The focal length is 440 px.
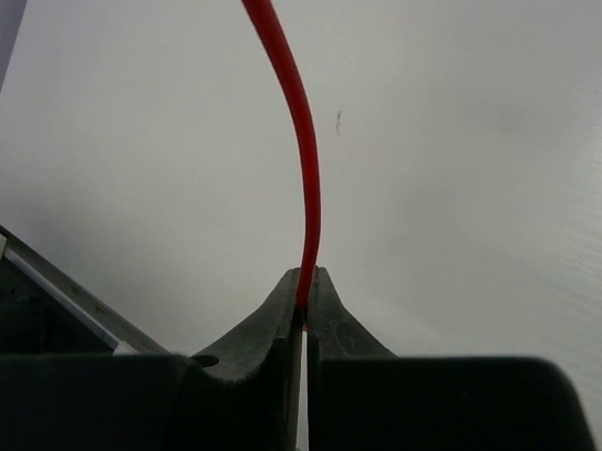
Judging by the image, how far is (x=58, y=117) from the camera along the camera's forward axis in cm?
43.1

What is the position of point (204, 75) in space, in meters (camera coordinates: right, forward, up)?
(-0.072, 0.327, 0.111)

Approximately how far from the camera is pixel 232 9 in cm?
31.9

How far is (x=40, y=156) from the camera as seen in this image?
440 mm

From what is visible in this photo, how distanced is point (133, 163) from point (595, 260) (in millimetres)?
326

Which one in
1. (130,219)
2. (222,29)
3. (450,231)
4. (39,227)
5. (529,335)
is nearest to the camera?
(529,335)

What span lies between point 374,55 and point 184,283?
19.9 cm

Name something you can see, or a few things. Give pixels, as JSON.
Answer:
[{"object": "red cable", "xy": [300, 142]}]

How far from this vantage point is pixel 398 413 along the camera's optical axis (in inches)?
1.20

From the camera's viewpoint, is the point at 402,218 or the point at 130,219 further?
the point at 130,219

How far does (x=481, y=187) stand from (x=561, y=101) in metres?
0.053

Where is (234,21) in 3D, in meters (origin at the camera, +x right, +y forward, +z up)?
(-0.048, 0.317, 0.148)

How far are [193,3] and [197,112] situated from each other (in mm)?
91

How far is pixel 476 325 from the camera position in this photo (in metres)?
0.207

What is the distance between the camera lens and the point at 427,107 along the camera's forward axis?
23.1 cm

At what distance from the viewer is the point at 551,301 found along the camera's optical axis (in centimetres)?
19.0

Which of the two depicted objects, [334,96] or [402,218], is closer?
[402,218]

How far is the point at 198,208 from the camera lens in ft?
1.035
